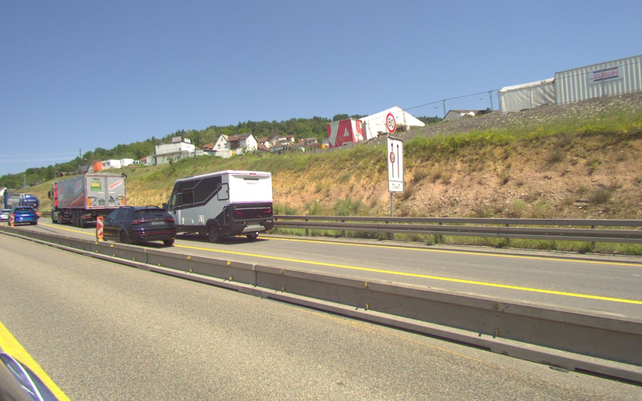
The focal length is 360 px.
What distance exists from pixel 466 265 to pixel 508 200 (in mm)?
8285

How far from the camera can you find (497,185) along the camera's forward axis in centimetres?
1644

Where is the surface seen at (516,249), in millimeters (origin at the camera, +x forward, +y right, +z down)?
(10175, 5455, 1323)

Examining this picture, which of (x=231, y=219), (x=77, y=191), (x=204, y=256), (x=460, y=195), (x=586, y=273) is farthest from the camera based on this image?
(x=77, y=191)

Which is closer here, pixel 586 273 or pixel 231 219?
pixel 586 273

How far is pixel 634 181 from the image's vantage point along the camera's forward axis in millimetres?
13119

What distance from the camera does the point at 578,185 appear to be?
1421cm

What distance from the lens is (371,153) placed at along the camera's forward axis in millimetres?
24033

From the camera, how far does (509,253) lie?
9.68m

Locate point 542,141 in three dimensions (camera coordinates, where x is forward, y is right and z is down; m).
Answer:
(16.88, 10.23, -2.65)

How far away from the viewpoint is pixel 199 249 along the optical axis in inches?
487

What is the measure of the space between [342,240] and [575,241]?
7177 mm

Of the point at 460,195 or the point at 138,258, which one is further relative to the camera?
the point at 460,195

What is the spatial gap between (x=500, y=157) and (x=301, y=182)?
13.1 meters

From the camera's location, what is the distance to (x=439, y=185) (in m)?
18.3

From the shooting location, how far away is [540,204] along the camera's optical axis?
1339 centimetres

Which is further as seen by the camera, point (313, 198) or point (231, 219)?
point (313, 198)

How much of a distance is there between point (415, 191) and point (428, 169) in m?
1.83

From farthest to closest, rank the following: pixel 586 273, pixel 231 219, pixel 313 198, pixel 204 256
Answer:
pixel 313 198
pixel 231 219
pixel 204 256
pixel 586 273

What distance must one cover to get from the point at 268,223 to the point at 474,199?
9.12 metres

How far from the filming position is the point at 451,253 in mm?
10066

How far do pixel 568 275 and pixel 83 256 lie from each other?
12.9m

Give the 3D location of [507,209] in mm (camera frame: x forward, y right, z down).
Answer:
(14656, 7497, 357)
